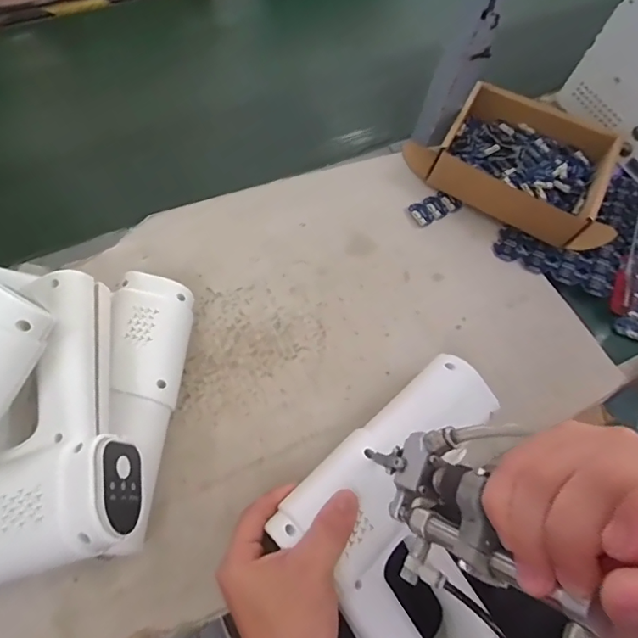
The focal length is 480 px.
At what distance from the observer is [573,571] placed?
20.1 centimetres

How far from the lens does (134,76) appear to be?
760 mm

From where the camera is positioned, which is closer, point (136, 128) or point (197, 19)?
point (197, 19)

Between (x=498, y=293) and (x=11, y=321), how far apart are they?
0.436 metres

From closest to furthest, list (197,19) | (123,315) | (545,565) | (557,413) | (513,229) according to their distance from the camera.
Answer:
(545,565)
(123,315)
(557,413)
(513,229)
(197,19)

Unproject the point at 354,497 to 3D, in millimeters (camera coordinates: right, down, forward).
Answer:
(22, 120, 342)

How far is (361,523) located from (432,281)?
0.849 feet

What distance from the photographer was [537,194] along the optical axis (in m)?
0.527

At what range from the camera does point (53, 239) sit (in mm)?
830

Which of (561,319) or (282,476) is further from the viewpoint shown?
(561,319)

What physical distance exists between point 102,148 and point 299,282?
54.4cm

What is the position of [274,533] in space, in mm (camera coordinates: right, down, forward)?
(-32, 147, 344)

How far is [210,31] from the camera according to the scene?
72.7 centimetres

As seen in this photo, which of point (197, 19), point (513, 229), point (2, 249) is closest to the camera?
point (513, 229)

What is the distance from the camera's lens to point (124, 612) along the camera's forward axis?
362 millimetres

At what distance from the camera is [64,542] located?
0.271 m

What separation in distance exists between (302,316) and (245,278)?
0.069 m

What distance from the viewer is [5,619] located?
0.348 m

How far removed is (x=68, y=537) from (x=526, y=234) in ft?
1.642

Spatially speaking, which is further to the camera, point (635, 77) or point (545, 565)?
point (635, 77)

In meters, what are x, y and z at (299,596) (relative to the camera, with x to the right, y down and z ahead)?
(-0.013, 0.166, 0.305)

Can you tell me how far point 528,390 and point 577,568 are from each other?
0.287 meters

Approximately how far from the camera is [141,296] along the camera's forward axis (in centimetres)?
39.1
